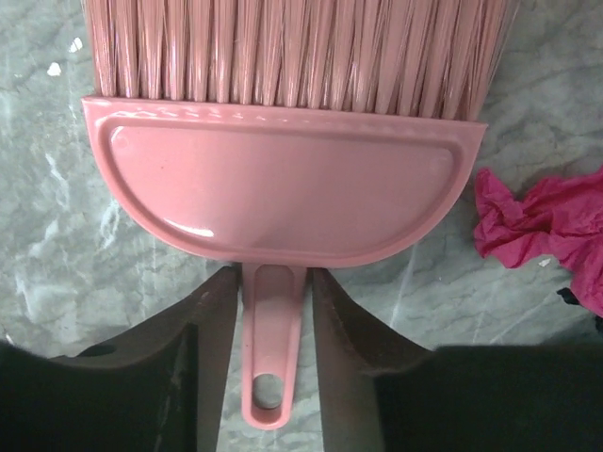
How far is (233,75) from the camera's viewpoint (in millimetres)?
116

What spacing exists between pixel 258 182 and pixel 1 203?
94 millimetres

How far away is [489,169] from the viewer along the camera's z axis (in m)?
0.132

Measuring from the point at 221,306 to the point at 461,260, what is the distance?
88 millimetres

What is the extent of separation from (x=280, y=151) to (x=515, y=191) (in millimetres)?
82

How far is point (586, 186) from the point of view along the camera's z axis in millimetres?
124

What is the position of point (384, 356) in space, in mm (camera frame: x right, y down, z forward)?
(15, 23, 73)

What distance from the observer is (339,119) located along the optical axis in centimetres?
11.6

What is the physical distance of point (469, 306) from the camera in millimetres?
159

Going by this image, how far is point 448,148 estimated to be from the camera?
12.2 centimetres

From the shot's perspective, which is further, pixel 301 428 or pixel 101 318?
pixel 301 428

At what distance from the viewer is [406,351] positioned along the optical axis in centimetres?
7.5

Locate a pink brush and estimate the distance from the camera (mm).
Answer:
[285, 188], 127 mm

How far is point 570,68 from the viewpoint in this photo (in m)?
0.126

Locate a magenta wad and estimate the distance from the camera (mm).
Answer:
(588, 231), 127 mm

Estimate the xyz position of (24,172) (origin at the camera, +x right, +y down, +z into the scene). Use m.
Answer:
(-0.095, -0.018, 0.136)

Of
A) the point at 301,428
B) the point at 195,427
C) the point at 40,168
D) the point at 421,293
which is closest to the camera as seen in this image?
the point at 195,427

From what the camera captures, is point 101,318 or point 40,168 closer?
point 40,168

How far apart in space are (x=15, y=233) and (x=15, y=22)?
2.81 inches
